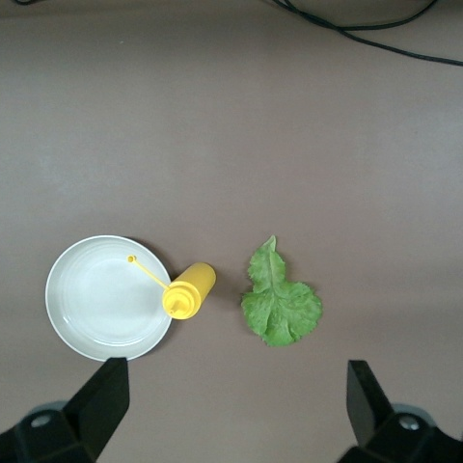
The green lettuce leaf is located 42 centimetres from the end effector's fingertips.
